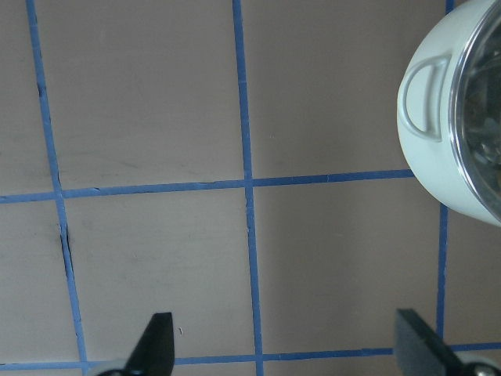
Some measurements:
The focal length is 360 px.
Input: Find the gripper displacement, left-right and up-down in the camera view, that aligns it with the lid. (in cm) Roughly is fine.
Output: Shift it 23 cm right and 13 cm up.
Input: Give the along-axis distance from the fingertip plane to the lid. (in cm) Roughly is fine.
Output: Approx. 25 cm.
